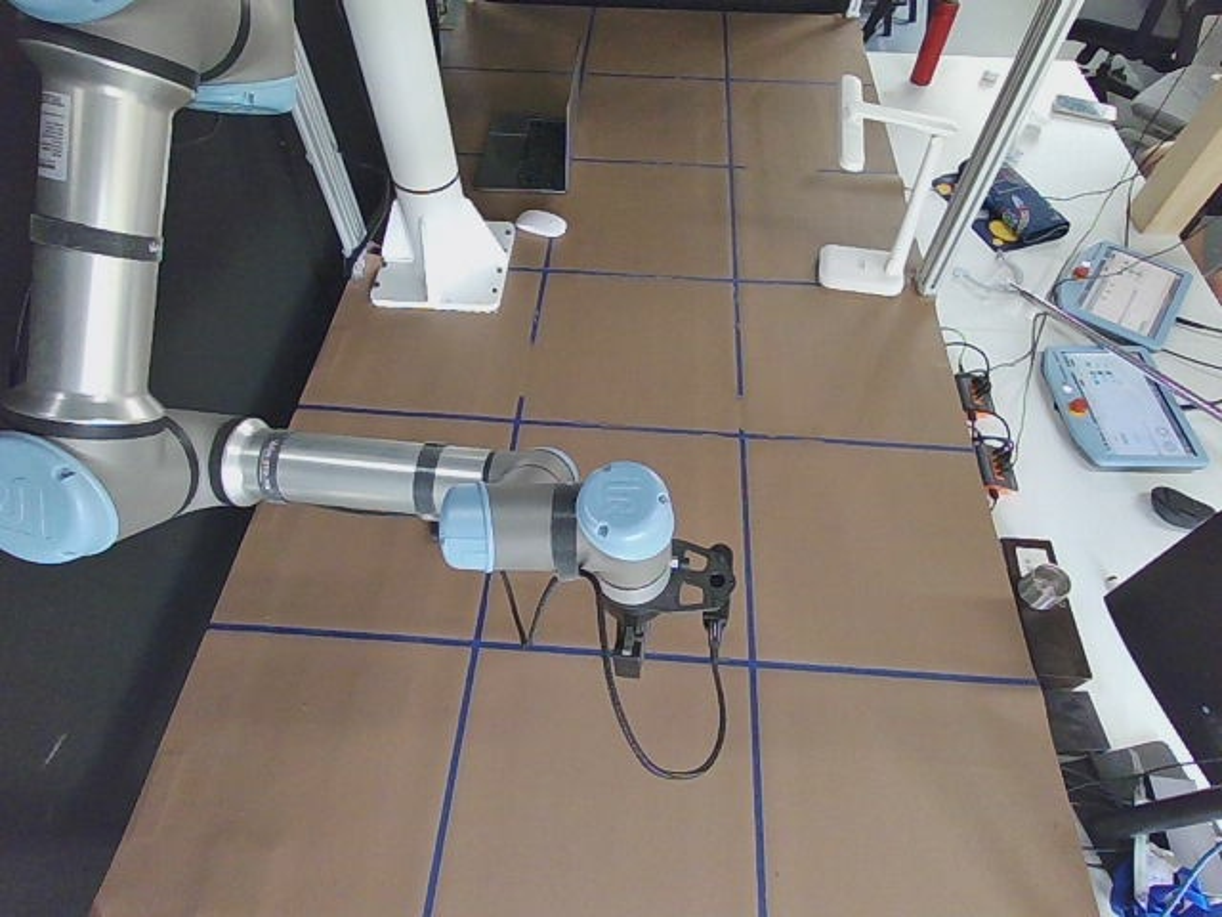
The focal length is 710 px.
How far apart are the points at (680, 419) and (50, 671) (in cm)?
95.6
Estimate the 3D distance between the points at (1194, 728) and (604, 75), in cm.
189.6
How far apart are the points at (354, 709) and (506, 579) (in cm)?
27.4
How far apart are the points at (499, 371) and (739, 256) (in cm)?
58.4
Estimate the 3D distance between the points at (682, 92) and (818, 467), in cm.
121.2
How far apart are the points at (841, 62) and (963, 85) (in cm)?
43.4
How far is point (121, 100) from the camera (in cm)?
53.9
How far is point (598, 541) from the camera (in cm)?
55.5
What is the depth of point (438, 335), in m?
1.374
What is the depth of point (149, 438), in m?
0.616
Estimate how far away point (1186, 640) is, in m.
0.872
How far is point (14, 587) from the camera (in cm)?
78.5
